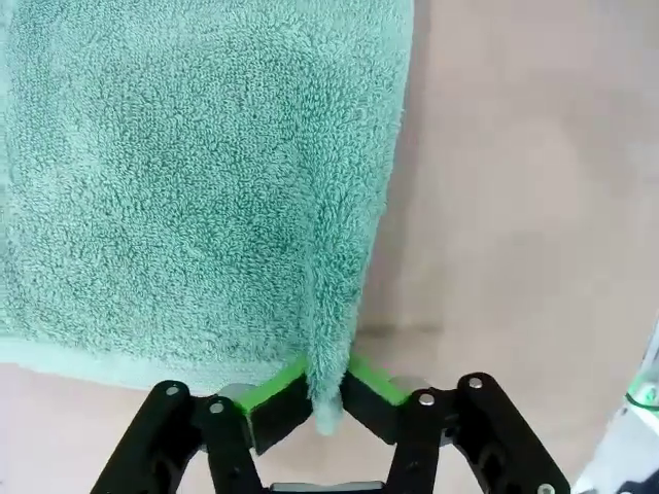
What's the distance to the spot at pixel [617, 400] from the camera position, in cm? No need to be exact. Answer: Looks like 16 centimeters.
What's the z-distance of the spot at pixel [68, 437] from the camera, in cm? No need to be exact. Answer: It's about 16 centimeters away.
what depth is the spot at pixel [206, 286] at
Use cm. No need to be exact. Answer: Close to 14 centimeters.
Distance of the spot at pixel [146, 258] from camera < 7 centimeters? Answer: No.
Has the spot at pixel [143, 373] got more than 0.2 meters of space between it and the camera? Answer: No.
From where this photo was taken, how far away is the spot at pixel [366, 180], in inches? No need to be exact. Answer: Somewhere near 5 inches.
